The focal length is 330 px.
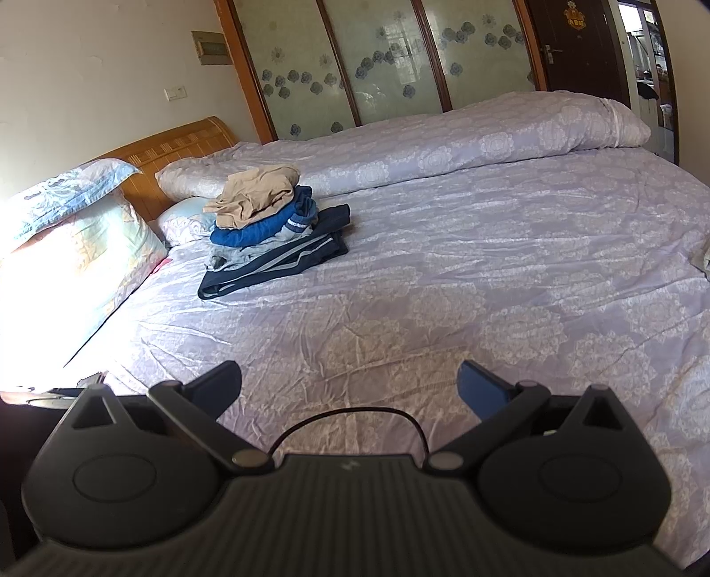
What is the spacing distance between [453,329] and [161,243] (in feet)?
3.348

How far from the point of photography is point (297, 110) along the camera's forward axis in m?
2.207

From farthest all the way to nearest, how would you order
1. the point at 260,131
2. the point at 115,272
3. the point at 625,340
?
1. the point at 260,131
2. the point at 115,272
3. the point at 625,340

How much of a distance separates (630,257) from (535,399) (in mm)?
487

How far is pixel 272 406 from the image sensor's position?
352 millimetres

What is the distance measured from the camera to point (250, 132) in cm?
220.6

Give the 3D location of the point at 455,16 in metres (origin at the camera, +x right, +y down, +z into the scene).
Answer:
(0.695, -1.761, 1.545)

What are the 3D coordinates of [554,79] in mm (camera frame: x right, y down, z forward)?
(1421, -1425, 1627)

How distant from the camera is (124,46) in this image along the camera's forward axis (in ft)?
3.608

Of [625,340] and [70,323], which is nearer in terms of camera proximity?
[625,340]

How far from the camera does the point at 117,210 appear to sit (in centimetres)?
85.0

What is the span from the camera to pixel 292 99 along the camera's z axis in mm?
2165

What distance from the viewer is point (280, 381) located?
386 millimetres

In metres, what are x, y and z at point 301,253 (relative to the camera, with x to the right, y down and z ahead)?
(-0.091, -0.063, 0.634)

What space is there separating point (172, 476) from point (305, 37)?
257.6cm

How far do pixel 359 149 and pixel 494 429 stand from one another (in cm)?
122.8

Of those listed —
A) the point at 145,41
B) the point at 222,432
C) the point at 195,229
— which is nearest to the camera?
the point at 222,432

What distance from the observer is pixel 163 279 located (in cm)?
85.1

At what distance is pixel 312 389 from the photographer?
362 mm

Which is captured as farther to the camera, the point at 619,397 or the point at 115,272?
the point at 115,272

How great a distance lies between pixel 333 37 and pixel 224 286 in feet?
6.911

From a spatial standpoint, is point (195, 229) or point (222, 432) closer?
point (222, 432)

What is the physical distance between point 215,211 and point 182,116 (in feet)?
4.841
